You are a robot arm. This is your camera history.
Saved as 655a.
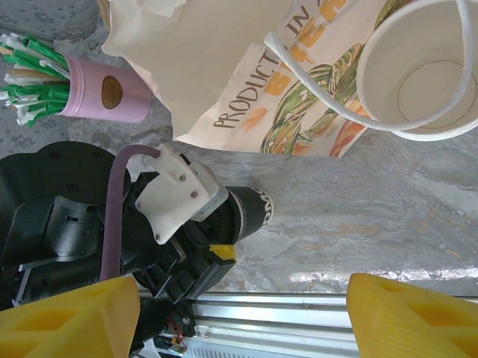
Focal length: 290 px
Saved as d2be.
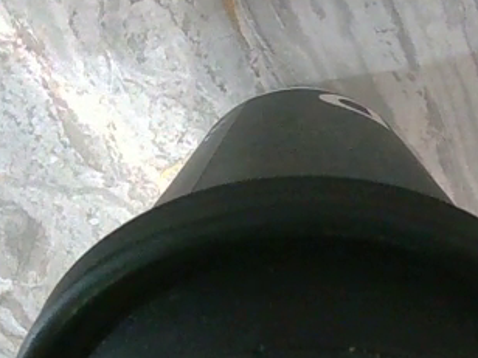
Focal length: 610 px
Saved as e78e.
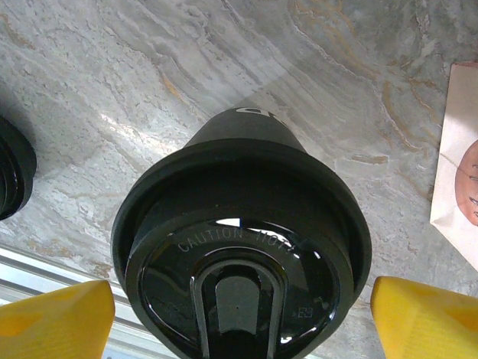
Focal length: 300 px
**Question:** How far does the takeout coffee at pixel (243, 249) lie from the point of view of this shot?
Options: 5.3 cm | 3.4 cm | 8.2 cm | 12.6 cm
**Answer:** 8.2 cm

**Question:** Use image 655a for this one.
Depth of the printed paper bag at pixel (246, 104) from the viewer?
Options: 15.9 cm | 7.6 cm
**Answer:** 15.9 cm

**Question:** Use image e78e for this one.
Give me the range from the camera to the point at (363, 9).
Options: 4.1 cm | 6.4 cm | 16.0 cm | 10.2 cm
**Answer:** 16.0 cm

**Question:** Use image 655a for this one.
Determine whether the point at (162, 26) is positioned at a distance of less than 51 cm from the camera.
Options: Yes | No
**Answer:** Yes

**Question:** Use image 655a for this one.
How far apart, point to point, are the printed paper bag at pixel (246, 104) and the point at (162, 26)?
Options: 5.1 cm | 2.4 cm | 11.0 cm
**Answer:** 11.0 cm

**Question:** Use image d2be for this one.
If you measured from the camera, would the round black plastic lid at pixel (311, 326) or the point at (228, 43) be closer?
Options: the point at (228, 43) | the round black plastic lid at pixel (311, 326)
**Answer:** the round black plastic lid at pixel (311, 326)

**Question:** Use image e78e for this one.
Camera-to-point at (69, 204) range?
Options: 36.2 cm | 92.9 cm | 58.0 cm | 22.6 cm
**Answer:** 22.6 cm

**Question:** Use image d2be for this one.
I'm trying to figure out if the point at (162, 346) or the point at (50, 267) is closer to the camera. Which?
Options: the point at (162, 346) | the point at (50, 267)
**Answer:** the point at (162, 346)

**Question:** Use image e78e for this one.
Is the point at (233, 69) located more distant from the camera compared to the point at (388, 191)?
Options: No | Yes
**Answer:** No

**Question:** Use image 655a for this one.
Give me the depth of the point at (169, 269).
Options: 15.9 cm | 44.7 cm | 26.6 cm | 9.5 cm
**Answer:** 26.6 cm

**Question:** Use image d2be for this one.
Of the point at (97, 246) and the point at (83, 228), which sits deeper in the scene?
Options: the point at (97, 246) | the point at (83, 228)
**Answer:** the point at (83, 228)

